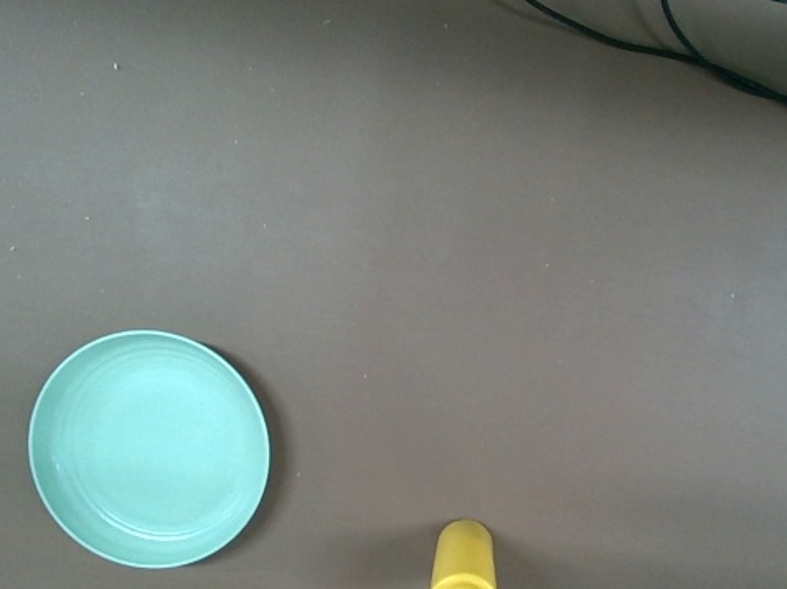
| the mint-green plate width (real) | 199 millimeters |
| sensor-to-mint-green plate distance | 539 millimeters |
